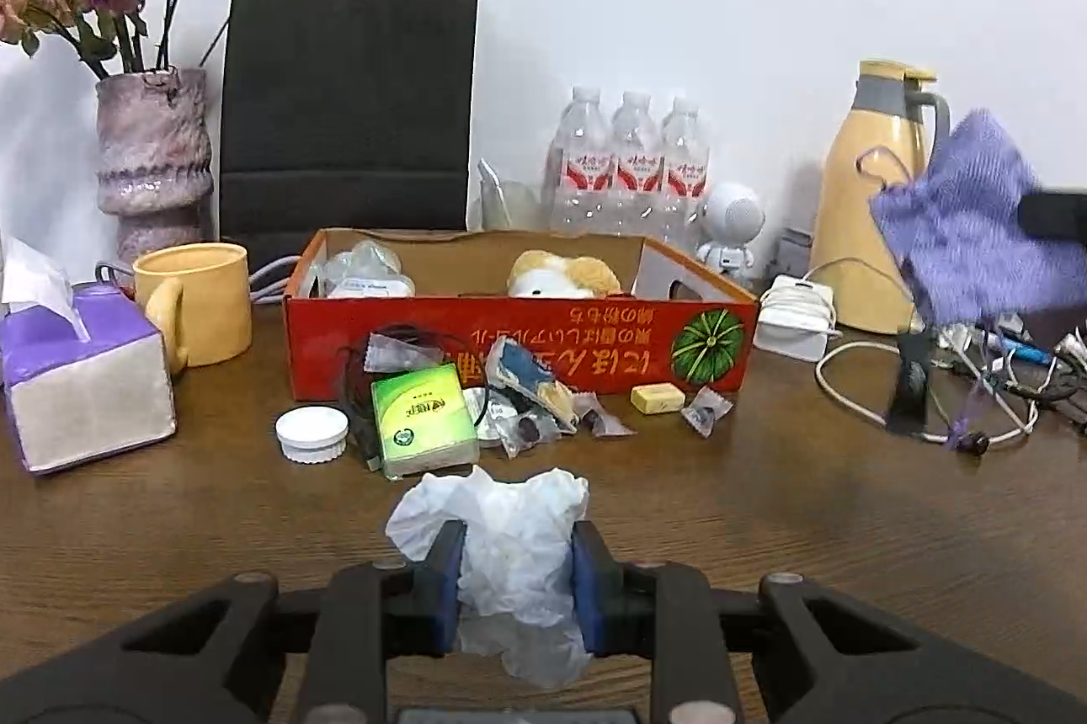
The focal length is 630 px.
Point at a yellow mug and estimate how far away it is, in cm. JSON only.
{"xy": [193, 303], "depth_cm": 40.7}
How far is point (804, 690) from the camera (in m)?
0.065
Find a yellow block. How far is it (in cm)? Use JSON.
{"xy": [658, 401], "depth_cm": 40.7}
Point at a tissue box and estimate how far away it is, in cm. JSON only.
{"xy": [82, 383], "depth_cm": 28.0}
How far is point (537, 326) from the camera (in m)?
0.397
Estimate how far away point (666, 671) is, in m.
0.068
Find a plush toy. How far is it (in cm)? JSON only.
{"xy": [561, 272], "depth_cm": 54.0}
